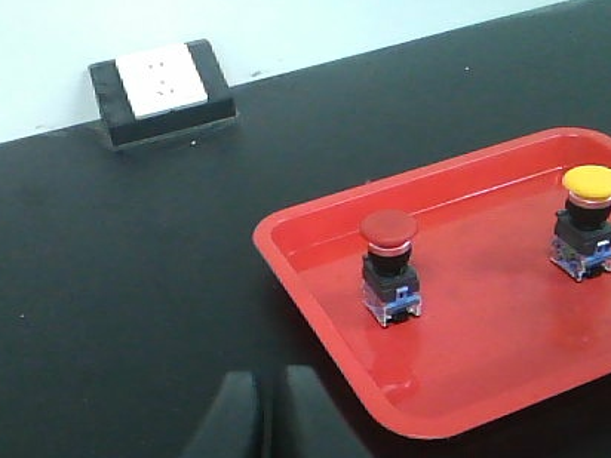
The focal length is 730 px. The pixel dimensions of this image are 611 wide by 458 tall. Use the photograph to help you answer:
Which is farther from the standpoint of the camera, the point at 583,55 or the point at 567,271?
the point at 583,55

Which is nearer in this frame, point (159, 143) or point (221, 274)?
point (221, 274)

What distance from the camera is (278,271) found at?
21.17 inches

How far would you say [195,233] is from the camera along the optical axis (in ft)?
2.14

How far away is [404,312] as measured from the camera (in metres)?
0.52

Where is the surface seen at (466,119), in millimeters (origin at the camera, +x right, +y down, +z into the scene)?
(170, -116, 786)

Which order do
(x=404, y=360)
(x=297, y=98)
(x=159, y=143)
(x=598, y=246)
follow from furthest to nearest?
(x=297, y=98), (x=159, y=143), (x=598, y=246), (x=404, y=360)

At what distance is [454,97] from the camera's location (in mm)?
836

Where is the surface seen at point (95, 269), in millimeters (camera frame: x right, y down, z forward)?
(-180, 34, 620)

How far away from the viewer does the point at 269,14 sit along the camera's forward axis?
906mm

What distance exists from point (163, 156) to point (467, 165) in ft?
1.07

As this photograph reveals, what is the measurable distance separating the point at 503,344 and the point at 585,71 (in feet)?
1.57

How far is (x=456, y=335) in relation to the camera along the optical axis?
505mm

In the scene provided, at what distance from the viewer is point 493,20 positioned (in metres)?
1.03

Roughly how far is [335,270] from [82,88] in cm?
45.0

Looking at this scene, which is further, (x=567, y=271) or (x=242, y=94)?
(x=242, y=94)

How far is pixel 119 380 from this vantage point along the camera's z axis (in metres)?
0.50

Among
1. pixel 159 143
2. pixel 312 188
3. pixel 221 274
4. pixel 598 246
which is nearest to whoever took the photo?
pixel 598 246

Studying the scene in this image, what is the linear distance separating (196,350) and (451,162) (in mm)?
283

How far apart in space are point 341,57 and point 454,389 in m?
0.60

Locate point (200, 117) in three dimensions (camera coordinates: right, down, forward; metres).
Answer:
(-0.119, -0.128, 0.835)

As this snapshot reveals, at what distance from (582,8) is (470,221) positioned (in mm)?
554

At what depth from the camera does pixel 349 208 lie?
0.61m
